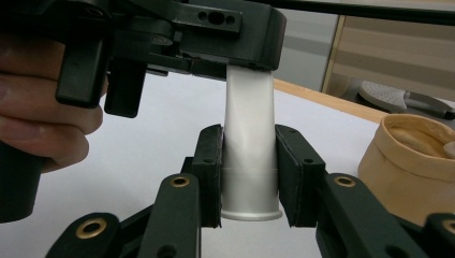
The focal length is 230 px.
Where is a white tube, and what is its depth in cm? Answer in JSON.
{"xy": [248, 171], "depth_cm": 8.3}
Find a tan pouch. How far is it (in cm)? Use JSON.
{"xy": [407, 167], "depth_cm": 18.9}
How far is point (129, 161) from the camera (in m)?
0.285
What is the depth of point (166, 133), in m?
0.335
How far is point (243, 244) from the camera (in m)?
0.199
